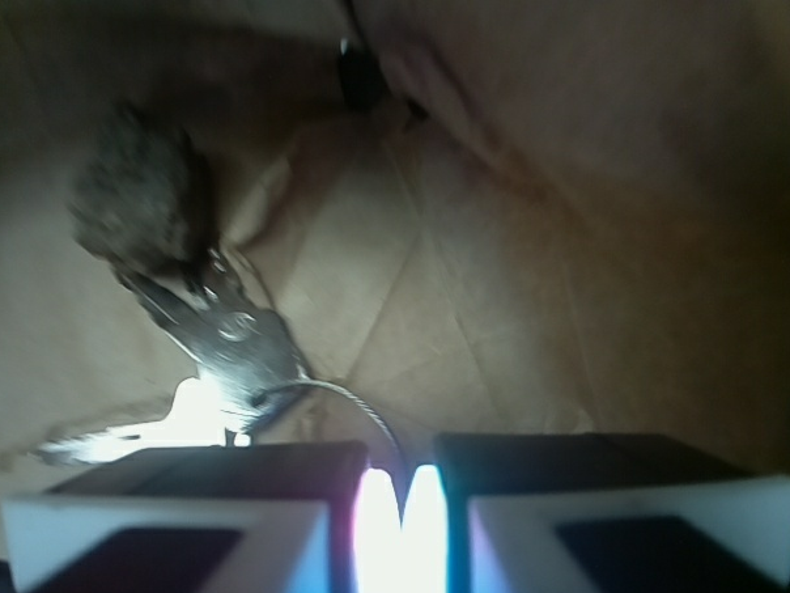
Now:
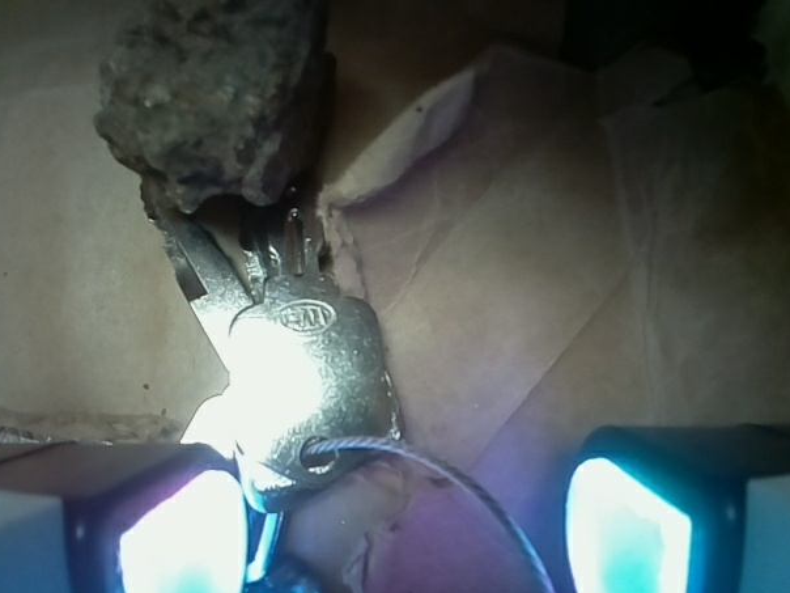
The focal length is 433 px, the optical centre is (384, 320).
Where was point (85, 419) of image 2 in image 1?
[122, 411]
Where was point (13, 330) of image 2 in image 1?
[58, 374]
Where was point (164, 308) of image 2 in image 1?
[145, 332]
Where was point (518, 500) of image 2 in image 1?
[386, 381]
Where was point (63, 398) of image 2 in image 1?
[104, 403]
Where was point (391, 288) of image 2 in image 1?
[279, 282]
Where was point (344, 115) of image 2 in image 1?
[220, 184]
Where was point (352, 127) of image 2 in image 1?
[227, 190]
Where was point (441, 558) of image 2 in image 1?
[351, 424]
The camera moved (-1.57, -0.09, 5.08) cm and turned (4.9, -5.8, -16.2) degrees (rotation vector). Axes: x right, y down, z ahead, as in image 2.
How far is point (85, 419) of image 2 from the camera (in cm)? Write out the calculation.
Same point in image 1: (122, 411)
Lens distortion: too large to triangulate
Depth by eye ≈ 6.7 cm
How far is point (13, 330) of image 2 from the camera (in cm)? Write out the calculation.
Same point in image 1: (58, 374)
Lens distortion: too large to triangulate
Depth by eye ≈ 6.8 cm
